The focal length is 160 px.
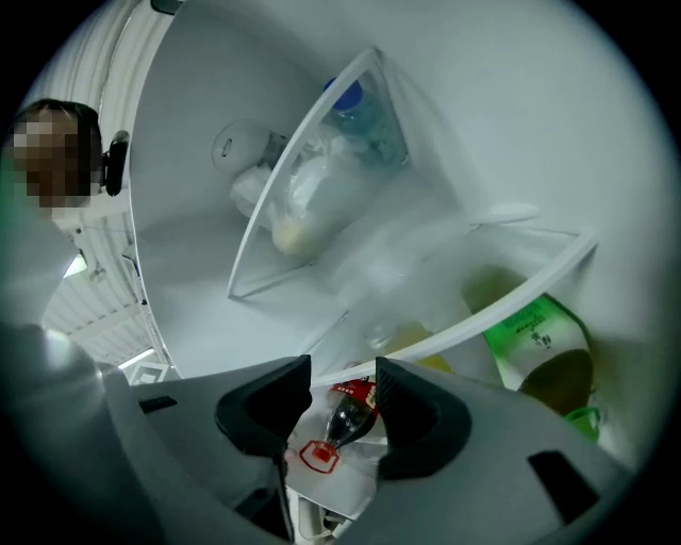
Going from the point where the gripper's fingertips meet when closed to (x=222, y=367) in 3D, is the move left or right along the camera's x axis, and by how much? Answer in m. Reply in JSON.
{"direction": "left", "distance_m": 0.188}

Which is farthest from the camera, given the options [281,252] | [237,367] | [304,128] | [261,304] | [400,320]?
[281,252]

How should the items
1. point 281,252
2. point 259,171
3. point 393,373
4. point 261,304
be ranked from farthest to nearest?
point 281,252
point 261,304
point 259,171
point 393,373

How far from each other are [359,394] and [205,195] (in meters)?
0.499

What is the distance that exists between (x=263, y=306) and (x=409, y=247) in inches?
13.97

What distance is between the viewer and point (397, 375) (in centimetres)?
7.9

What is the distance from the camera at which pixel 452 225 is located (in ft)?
0.970

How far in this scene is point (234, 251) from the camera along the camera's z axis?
35.2 cm

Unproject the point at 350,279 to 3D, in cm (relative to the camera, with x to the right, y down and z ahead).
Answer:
(3.1, 1.7, 46.0)

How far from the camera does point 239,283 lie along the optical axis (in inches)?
12.36

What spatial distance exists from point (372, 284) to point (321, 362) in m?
0.232

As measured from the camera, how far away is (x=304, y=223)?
0.920 feet

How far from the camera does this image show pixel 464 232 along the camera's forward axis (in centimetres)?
28.5

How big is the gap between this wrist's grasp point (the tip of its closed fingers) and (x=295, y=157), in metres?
0.173

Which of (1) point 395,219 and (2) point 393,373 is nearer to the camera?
(2) point 393,373

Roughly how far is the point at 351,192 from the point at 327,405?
407 mm

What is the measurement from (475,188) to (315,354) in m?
0.407

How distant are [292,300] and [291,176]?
0.924 feet

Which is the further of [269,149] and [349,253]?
[349,253]

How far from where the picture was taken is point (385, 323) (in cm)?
42.0

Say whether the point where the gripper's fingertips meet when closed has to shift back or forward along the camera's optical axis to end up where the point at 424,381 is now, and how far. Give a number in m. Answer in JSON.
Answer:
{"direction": "back", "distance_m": 0.041}

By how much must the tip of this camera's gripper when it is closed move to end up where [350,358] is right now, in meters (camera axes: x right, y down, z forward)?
(0.033, 0.151, 0.255)

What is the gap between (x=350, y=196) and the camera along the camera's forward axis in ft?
0.972

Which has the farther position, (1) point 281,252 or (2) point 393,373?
(1) point 281,252

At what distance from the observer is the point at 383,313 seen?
426mm

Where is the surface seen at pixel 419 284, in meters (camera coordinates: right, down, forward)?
(0.191, 0.026, 0.362)

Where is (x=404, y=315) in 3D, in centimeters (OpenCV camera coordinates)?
(16.6, 10.8, 39.0)
